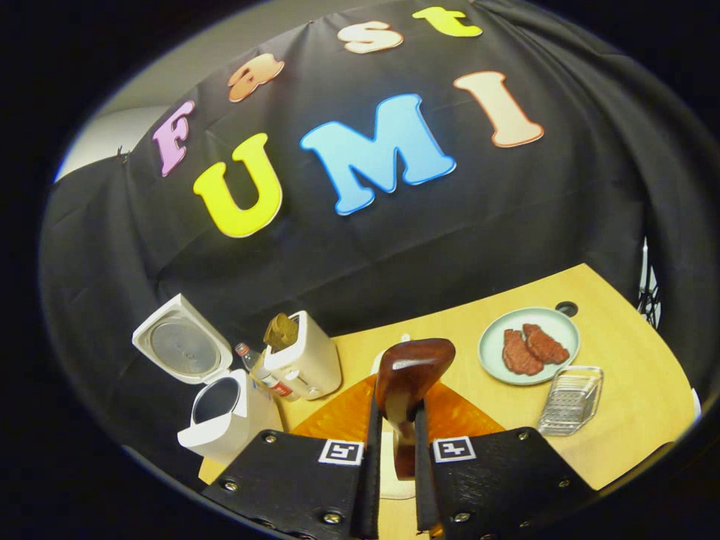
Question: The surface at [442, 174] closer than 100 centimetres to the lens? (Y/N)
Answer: Y

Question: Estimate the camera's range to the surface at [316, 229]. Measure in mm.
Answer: 689 millimetres

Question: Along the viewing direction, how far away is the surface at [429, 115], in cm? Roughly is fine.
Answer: 50 centimetres

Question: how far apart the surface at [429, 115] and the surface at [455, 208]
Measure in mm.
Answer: 311 millimetres

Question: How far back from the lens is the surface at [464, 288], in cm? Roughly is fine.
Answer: 70 centimetres

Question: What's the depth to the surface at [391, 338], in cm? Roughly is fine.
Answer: 63 centimetres

